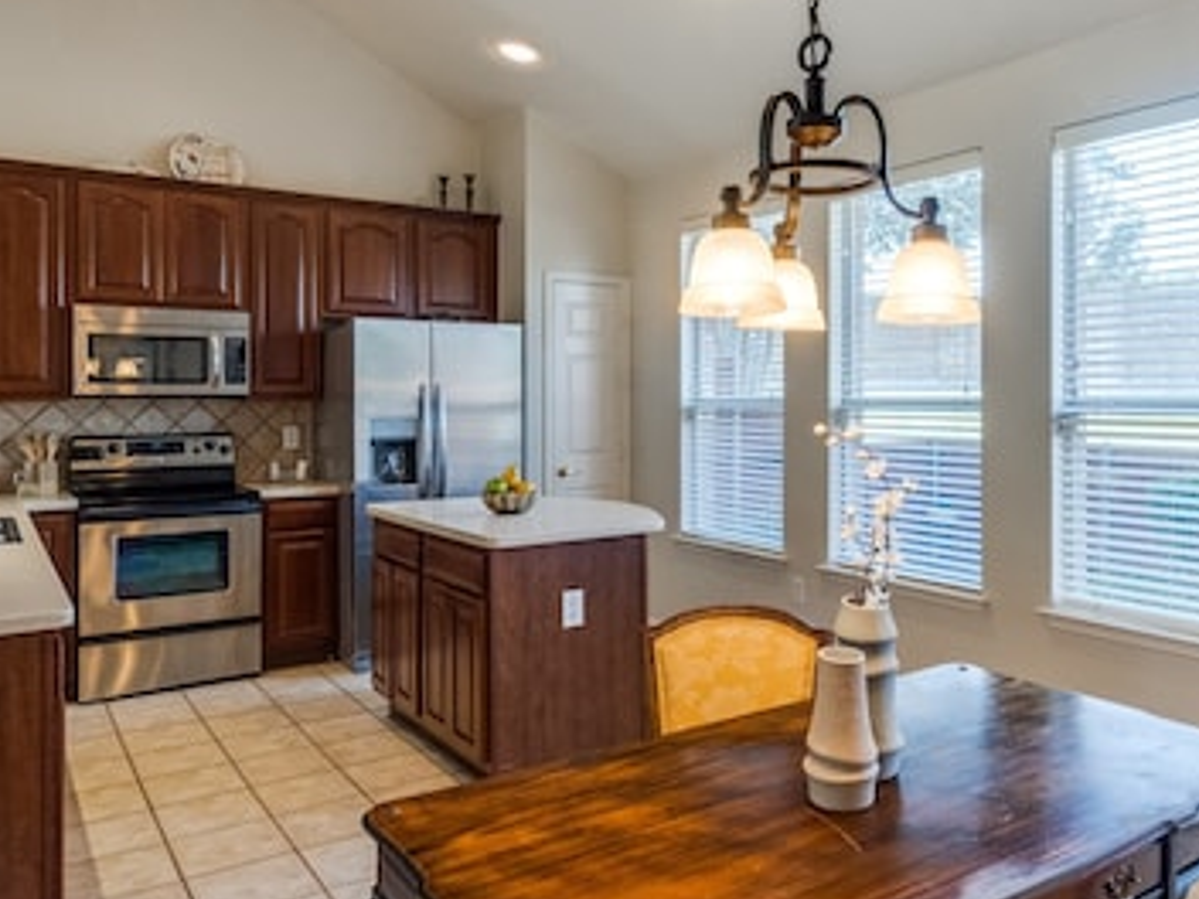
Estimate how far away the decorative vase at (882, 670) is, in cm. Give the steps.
Edges: (846, 595), (895, 773)
Actual span ~ 30.3 cm
Span in pixels = sqrt((895 - 846)**2 + (773 - 595)**2) = 185 px
Focal length ~ 1040 px
Distance = focal length * actual span / span in pixels = 1040 * 30.3 / 185 = 170.3 cm
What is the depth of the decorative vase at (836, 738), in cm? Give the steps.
Edges: (841, 645), (840, 812)
Actual span ~ 25.8 cm
Span in pixels = sqrt((841 - 840)**2 + (812 - 645)**2) = 167 px
Distance = focal length * actual span / span in pixels = 1040 * 25.8 / 167 = 160.7 cm
